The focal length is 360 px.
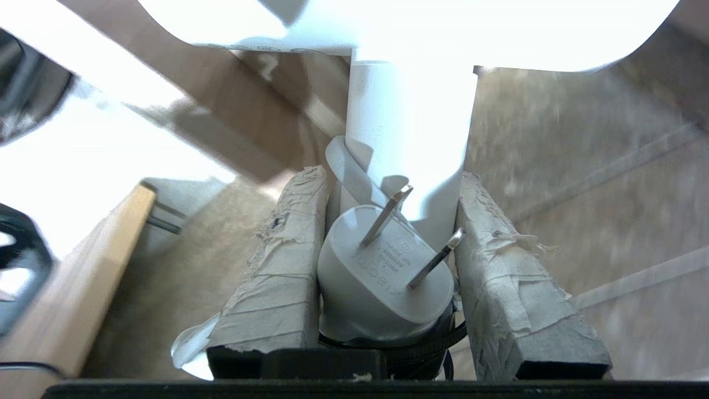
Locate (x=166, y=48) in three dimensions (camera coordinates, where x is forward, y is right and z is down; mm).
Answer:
(187, -103, -82)

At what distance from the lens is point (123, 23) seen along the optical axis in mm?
170

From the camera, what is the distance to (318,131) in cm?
27.4

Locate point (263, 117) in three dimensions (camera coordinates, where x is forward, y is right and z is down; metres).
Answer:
(0.229, -0.062, -0.054)

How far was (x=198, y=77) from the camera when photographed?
0.647 feet

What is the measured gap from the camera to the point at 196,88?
19.3 centimetres

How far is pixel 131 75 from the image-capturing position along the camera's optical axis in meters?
0.171

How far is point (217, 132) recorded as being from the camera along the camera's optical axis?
0.199 m

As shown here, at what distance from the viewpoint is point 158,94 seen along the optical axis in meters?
0.179

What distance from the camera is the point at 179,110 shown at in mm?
186

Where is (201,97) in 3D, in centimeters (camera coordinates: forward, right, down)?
(19.3, -8.7, -5.7)

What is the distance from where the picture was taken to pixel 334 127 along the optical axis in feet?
0.909
